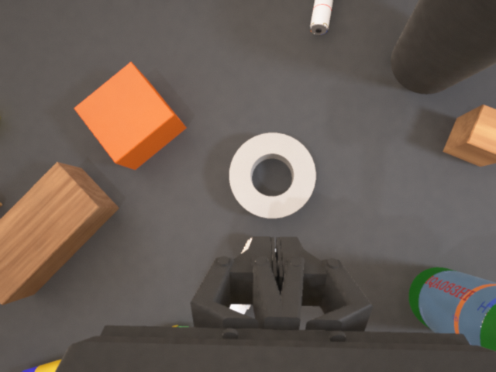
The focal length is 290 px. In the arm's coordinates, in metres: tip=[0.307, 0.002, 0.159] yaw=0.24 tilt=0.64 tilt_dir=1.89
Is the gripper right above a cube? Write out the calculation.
Cube: pixel (474, 136)
Where the gripper would land, going straight down: (272, 238)
Offset right in the image ≈ 0.135 m
Offset up in the image ≈ 0.073 m
Image right, in the arm's axes = (cos(yaw), sin(yaw)) = (cos(0.24), sin(0.24)) = (0.971, 0.238)
Image up, in the arm's axes = (-sin(yaw), cos(yaw)) = (-0.238, 0.971)
Move = offset right × image right + offset up × image up = 0.135 × (0.971, 0.238) + 0.073 × (-0.238, 0.971) = (0.114, 0.103) m
New position = tip + move = (0.307, 0.002) + (0.114, 0.103) = (0.421, 0.105) m
Distance to move = √(0.114² + 0.103²) = 0.154 m
Lined up (within 0.02 m)? 0.154 ≥ 0.02, so no
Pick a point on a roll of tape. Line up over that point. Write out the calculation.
Roll of tape: pixel (280, 152)
Where the gripper would land, going straight down: (272, 238)
Offset right in the image ≈ 0.005 m
Offset up in the image ≈ 0.065 m
Image right, in the arm's axes = (cos(yaw), sin(yaw)) = (cos(0.24), sin(0.24)) = (0.971, 0.238)
Image up, in the arm's axes = (-sin(yaw), cos(yaw)) = (-0.238, 0.971)
Move = offset right × image right + offset up × image up = 0.005 × (0.971, 0.238) + 0.065 × (-0.238, 0.971) = (-0.011, 0.064) m
New position = tip + move = (0.307, 0.002) + (-0.011, 0.064) = (0.296, 0.066) m
Distance to move = √((-0.011)² + 0.064²) = 0.065 m
Lined up to begin with (within 0.02 m)? 0.065 ≥ 0.02, so no
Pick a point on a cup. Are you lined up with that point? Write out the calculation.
Cup: pixel (445, 44)
Where the gripper would land, going straight down: (272, 238)
Offset right in the image ≈ 0.098 m
Offset up in the image ≈ 0.117 m
Image right, in the arm's axes = (cos(yaw), sin(yaw)) = (cos(0.24), sin(0.24)) = (0.971, 0.238)
Image up, in the arm's axes = (-sin(yaw), cos(yaw)) = (-0.238, 0.971)
Move = offset right × image right + offset up × image up = 0.098 × (0.971, 0.238) + 0.117 × (-0.238, 0.971) = (0.067, 0.137) m
New position = tip + move = (0.307, 0.002) + (0.067, 0.137) = (0.374, 0.139) m
Distance to move = √(0.067² + 0.137²) = 0.153 m
Lined up (within 0.02 m)? 0.153 ≥ 0.02, so no
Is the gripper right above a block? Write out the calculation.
Block: pixel (129, 118)
Where the gripper would land, going straight down: (272, 238)
Offset right in the image ≈ -0.104 m
Offset up in the image ≈ 0.087 m
Image right, in the arm's axes = (cos(yaw), sin(yaw)) = (cos(0.24), sin(0.24)) = (0.971, 0.238)
Image up, in the arm's axes = (-sin(yaw), cos(yaw)) = (-0.238, 0.971)
Move = offset right × image right + offset up × image up = -0.104 × (0.971, 0.238) + 0.087 × (-0.238, 0.971) = (-0.122, 0.060) m
New position = tip + move = (0.307, 0.002) + (-0.122, 0.060) = (0.185, 0.062) m
Distance to move = √((-0.122)² + 0.060²) = 0.136 m
Lined up (within 0.02 m)? 0.136 ≥ 0.02, so no
